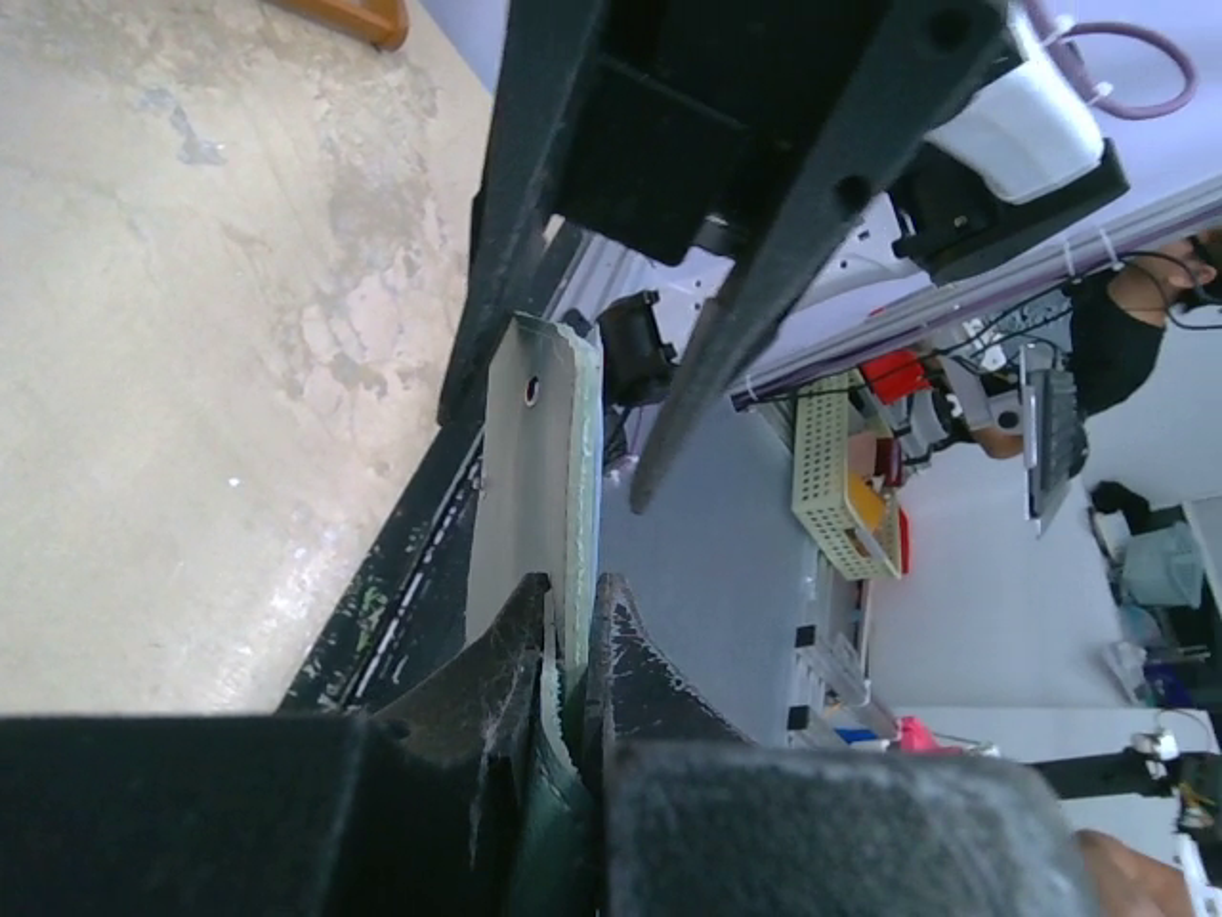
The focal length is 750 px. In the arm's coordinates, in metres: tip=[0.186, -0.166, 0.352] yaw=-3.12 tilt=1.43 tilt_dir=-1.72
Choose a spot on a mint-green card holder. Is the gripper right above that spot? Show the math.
Mint-green card holder: at (566, 459)
Going straight down, the gripper lands at: (44, 758)
Error right in the picture ≈ -0.020 m (measured parallel to the ground, though from here the point appears right of the landing spot)
Error up in the picture ≈ 0.015 m
Picture right, in the arm's axes = (cos(yaw), sin(yaw)) = (cos(-3.12), sin(-3.12)) = (-1.000, -0.022)
Picture up, in the arm's axes = (-sin(yaw), cos(yaw)) = (0.022, -1.000)
Move = error right * picture right + error up * picture up = -0.020 * (-1.000, -0.022) + 0.015 * (0.022, -1.000) = (0.020, -0.015) m
New position = tip + move = (0.186, -0.166) + (0.020, -0.015) = (0.206, -0.181) m
Length of the move = sqrt(0.020^2 + (-0.015)^2) = 0.025 m
Lined up (within 0.02 m)? 0.025 >= 0.02, so no
